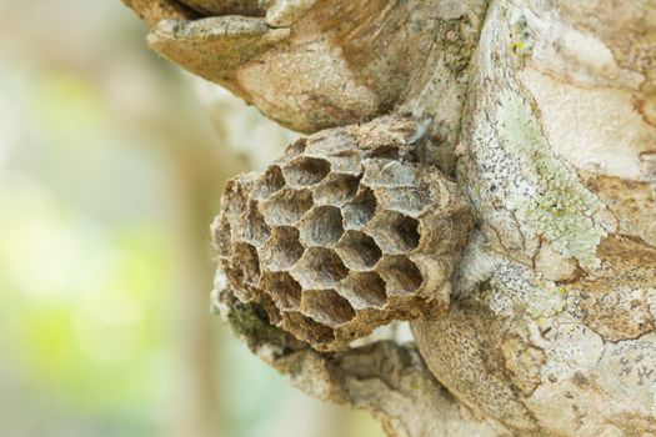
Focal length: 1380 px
the hexagonal cell seen at (319, 269) depth (mm) ... 139
the surface at (235, 51) distance to camera (mm) ... 145
the hexagonal cell seen at (319, 269) → the wasp nest seen at (342, 235) length (mm) ... 5
the wasp nest seen at (342, 235) observed depth (mm) ... 136
lens-to-surface at (541, 25) distance (mm) ... 122
